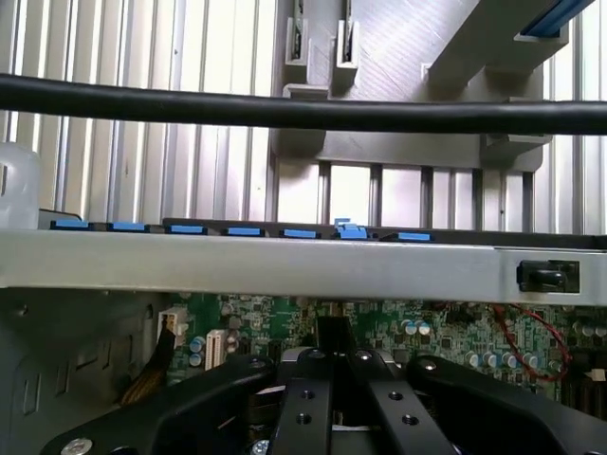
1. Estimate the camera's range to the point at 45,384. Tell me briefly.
Along the camera's viewing axis, the point at 45,384 is 14.4 cm out.
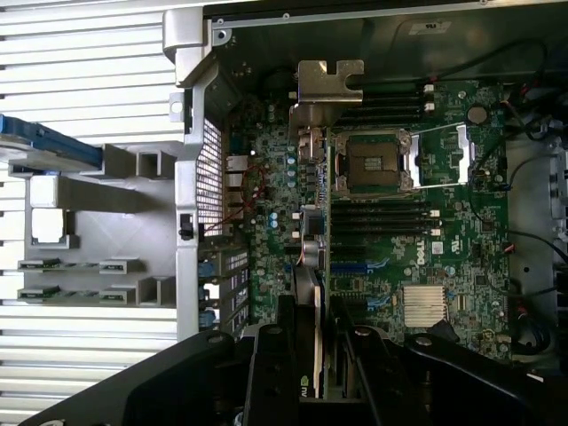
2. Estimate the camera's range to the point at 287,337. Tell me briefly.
Along the camera's viewing axis, the point at 287,337 is 10.9 cm out.
